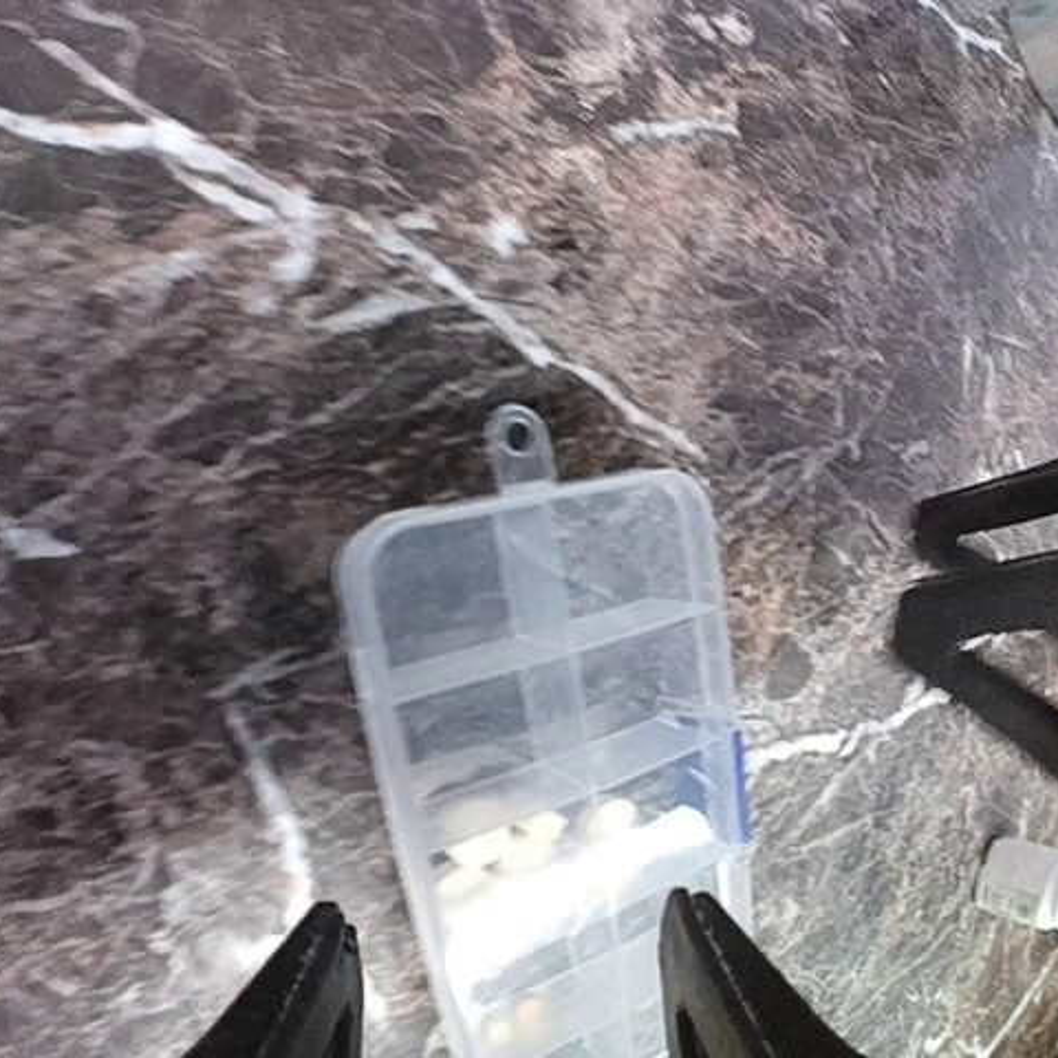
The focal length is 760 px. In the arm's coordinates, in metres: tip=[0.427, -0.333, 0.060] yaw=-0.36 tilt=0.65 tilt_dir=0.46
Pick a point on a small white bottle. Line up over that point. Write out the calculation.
Small white bottle: at (1041, 887)
Going straight down, the gripper lands at: (416, 847)
Offset right in the picture ≈ 0.209 m
Offset up in the picture ≈ -0.068 m
Picture right, in the arm's axes = (cos(yaw), sin(yaw)) = (cos(-0.36), sin(-0.36)) = (0.936, -0.352)
Picture up, in the arm's axes = (-sin(yaw), cos(yaw)) = (0.352, 0.936)
Move = offset right × picture right + offset up × picture up = 0.209 × (0.936, -0.352) + (-0.068) × (0.352, 0.936) = (0.172, -0.137) m
Goal = tip + move = (0.427, -0.333) + (0.172, -0.137) = (0.599, -0.470) m
Distance to move = √(0.172² + (-0.137)²) = 0.220 m
Lined up before the move (within 0.02 m)? 0.220 ≥ 0.02, so no
